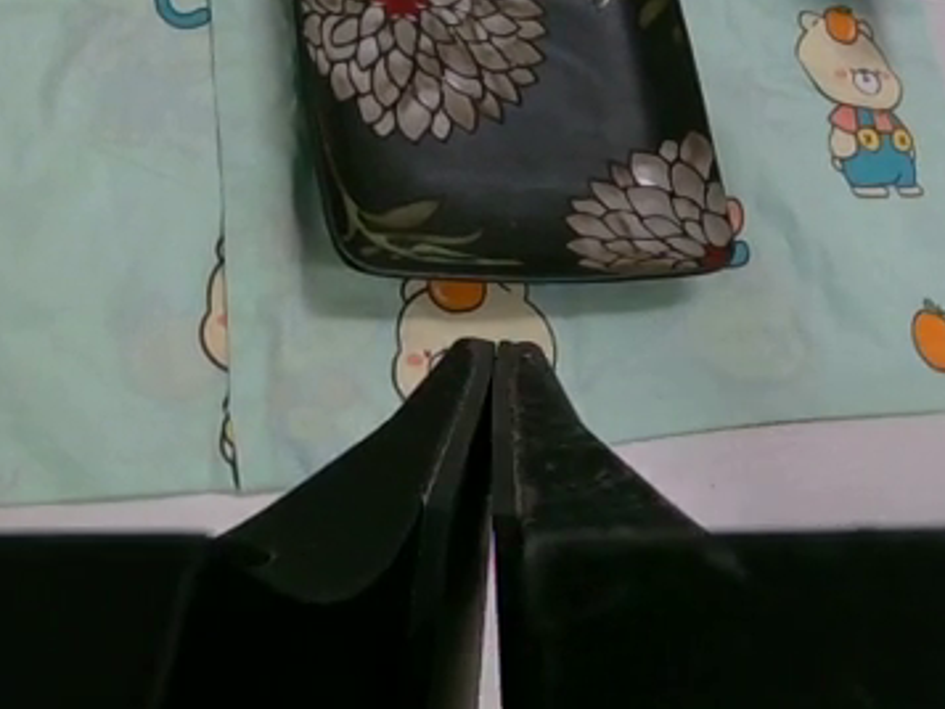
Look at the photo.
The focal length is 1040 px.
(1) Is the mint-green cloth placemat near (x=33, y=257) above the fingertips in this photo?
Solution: Yes.
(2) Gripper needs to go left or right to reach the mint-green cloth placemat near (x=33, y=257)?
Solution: Left.
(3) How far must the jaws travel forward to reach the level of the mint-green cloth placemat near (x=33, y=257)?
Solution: Approximately 13.9 centimeters.
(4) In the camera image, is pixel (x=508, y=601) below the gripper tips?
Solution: Yes.
